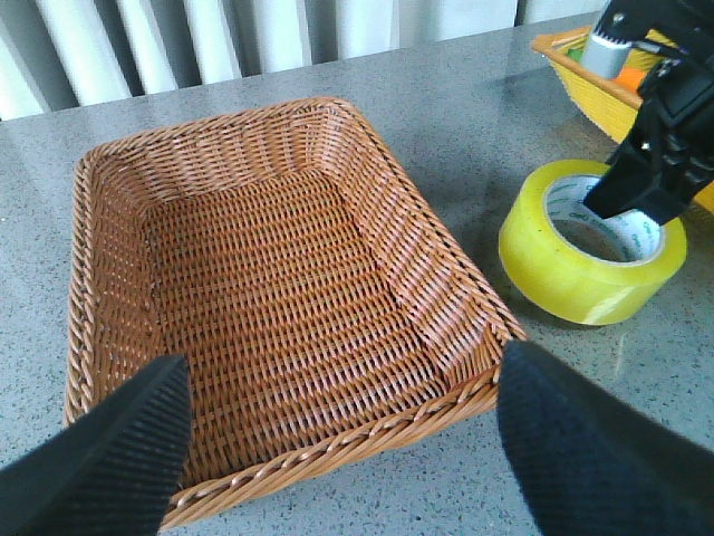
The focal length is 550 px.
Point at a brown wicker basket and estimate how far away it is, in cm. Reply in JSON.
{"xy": [261, 245], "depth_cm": 44.4}
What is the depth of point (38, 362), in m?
0.38
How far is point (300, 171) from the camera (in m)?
0.51
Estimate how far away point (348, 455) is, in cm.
25.5
